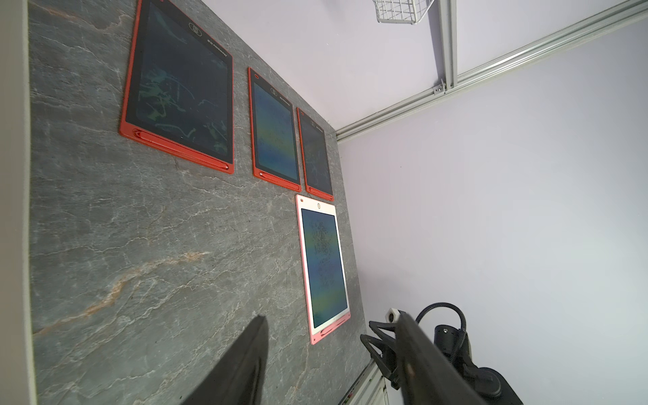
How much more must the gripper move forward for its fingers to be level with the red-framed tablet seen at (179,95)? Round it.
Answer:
27 centimeters
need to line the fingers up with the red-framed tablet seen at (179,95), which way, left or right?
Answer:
left
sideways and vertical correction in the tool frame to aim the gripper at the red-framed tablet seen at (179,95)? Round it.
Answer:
20 centimeters to the left, 7 centimeters up
